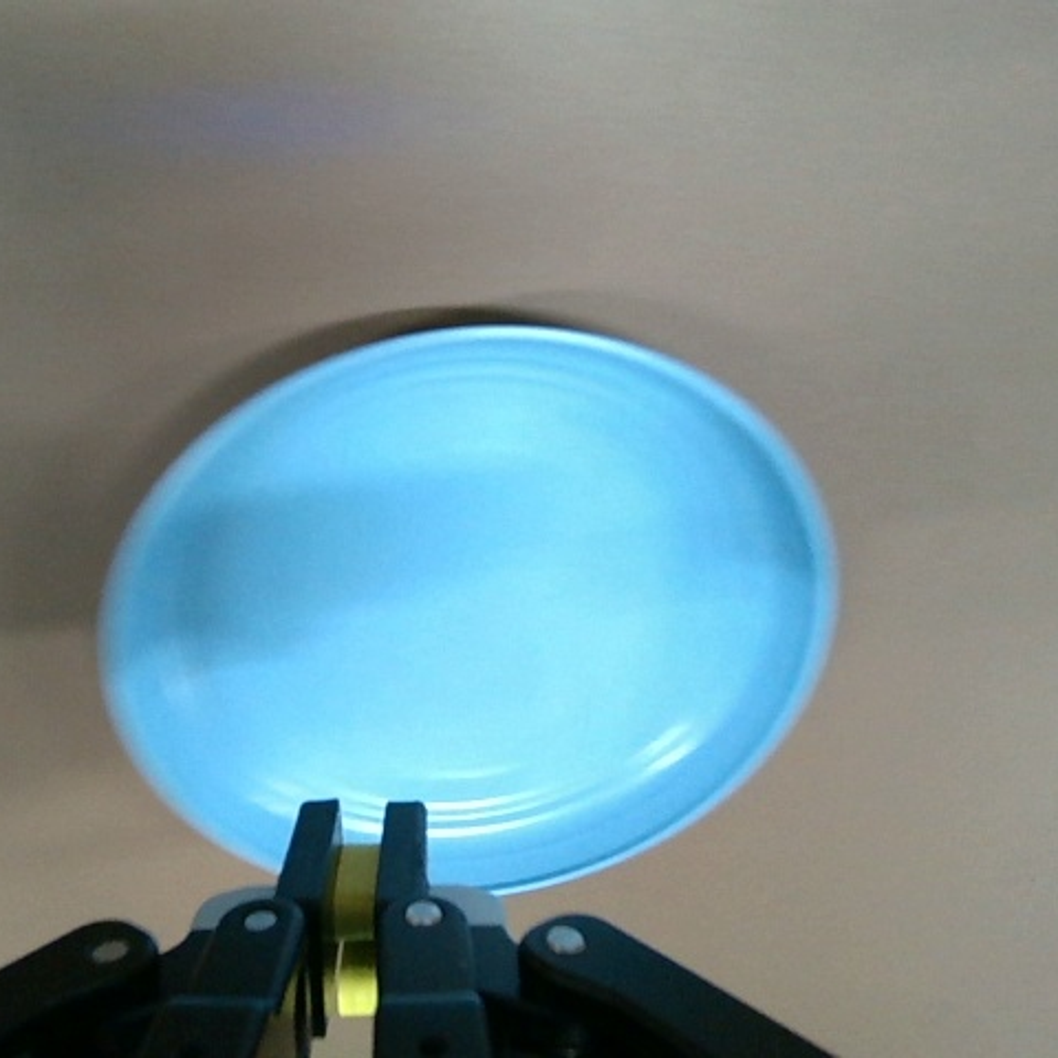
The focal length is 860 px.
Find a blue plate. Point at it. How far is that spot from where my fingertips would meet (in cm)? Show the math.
Where the fingertips would meet: at (362, 843), depth ≈ 16.4 cm
Blue plate: at (490, 574), depth ≈ 24.4 cm
Ahead = object depth - fingertip depth = 24.4 - 16.4 = 8.0 cm
Right of the fingertips ≈ 3.1 cm
Down from the fingertips ≈ -4.8 cm
Total distance = √(ahead² + right² + down²) = √(8.0² + 3.1² + (-4.8)²) = 9.8 cm
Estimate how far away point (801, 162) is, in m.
0.195
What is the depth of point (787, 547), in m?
0.232
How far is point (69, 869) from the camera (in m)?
0.298
